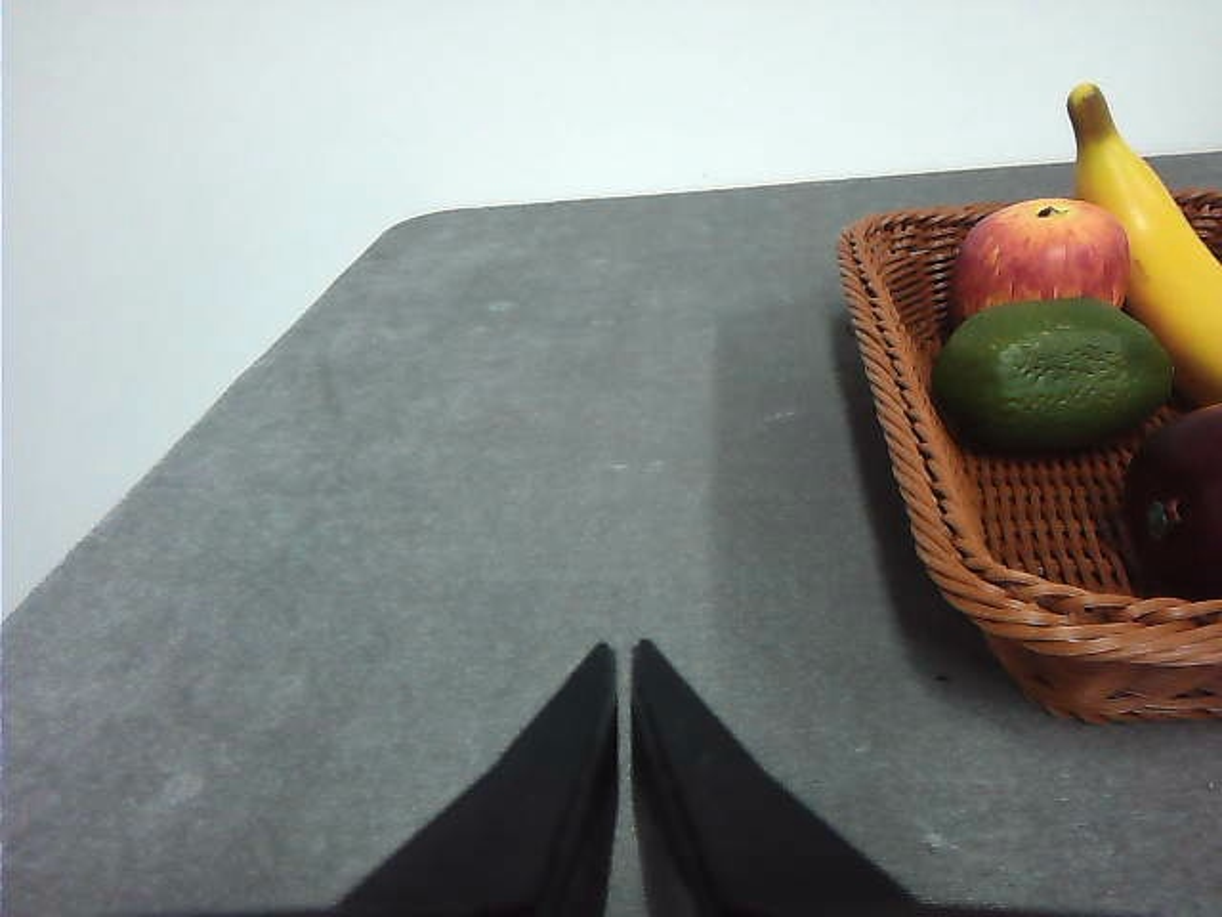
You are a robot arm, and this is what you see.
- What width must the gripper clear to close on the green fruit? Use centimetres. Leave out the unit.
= 6
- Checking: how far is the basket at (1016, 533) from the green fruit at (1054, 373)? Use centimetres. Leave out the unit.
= 6
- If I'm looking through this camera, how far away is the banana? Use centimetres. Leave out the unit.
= 36
